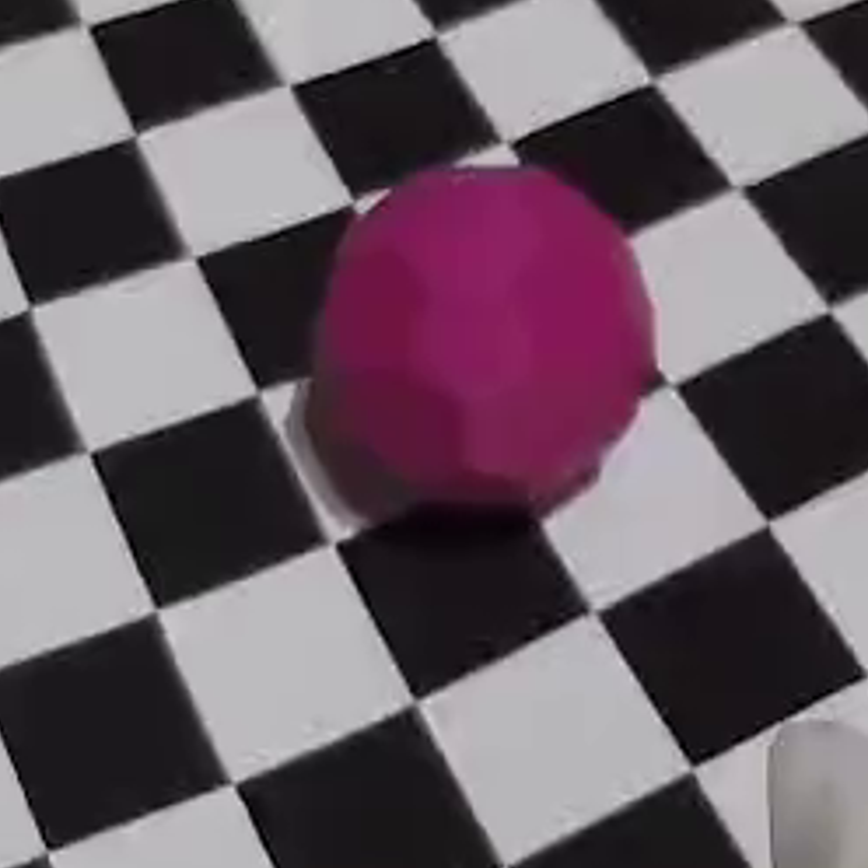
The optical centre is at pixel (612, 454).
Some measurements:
quick one: x, y, z of the pink ball from the camera in centimeters? axes x forward, y left, z up.
Answer:
(17.6, 1.2, 1.1)
